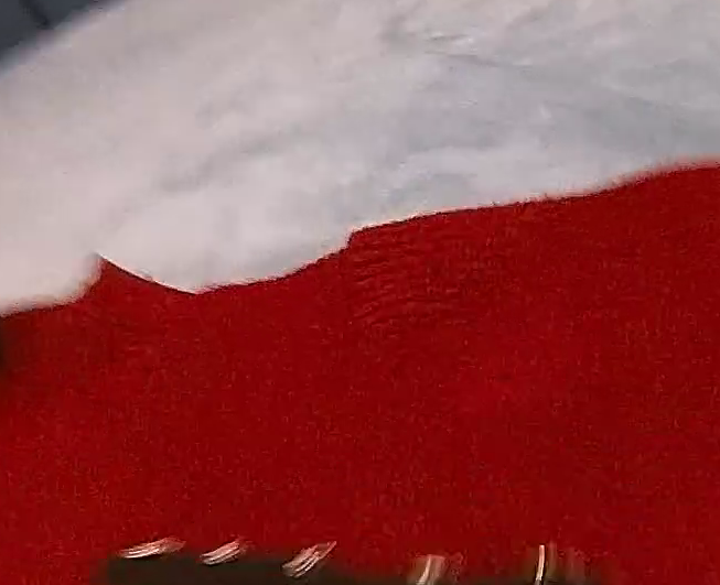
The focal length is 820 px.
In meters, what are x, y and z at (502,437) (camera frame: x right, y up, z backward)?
(0.042, -0.042, -0.238)

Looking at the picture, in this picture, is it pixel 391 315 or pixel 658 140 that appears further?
pixel 658 140

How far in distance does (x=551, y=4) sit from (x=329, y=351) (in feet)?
1.080

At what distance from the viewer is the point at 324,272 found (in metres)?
0.333

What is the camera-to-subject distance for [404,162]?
426 millimetres

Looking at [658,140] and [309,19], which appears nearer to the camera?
[658,140]

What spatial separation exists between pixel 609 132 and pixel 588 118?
1.9 centimetres

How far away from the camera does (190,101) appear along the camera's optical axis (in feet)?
2.224

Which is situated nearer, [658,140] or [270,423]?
[270,423]

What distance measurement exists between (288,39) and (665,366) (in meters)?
0.537

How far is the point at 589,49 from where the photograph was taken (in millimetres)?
440

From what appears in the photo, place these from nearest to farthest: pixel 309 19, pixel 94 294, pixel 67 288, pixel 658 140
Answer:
pixel 658 140 < pixel 94 294 < pixel 67 288 < pixel 309 19

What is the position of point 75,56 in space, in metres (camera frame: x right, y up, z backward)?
(-0.392, 0.339, -1.076)

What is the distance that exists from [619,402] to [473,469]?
0.153 ft

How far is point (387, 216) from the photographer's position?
0.394m

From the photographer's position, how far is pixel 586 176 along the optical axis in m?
0.350

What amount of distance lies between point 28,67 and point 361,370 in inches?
43.48

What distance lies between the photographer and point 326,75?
0.576m

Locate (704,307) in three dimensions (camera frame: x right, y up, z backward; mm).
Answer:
(103, -2, -233)

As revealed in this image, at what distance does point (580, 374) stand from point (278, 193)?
0.869ft

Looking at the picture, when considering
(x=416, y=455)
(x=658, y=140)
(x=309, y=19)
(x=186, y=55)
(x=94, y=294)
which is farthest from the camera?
(x=186, y=55)

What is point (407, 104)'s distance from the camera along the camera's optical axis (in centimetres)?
47.9

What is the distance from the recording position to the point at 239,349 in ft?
1.075
